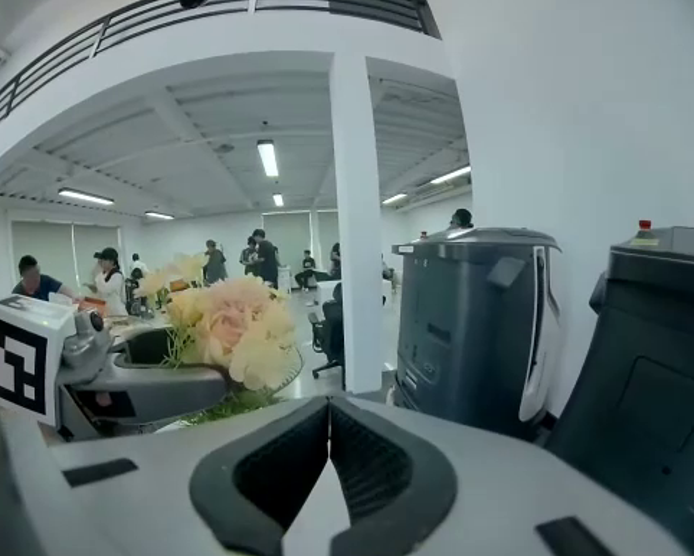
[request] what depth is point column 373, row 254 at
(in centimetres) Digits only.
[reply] 132.1
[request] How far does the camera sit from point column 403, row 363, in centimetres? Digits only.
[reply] 105.4
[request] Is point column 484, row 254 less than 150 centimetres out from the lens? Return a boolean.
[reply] True
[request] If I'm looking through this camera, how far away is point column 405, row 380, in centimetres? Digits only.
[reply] 103.1
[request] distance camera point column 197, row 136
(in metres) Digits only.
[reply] 2.044
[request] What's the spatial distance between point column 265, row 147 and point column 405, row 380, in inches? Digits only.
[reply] 107.2
